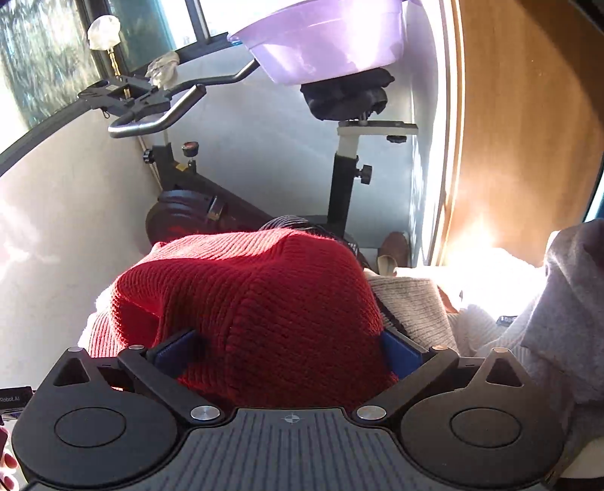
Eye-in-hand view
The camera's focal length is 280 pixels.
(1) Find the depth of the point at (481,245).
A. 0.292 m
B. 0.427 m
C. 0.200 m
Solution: B. 0.427 m
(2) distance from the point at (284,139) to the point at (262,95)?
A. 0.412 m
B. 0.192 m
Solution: B. 0.192 m
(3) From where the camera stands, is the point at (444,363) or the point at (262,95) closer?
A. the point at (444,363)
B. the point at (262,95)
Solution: A. the point at (444,363)
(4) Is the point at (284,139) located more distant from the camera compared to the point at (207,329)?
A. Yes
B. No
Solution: A. Yes
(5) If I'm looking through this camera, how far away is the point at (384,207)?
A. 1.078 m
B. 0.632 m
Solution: A. 1.078 m
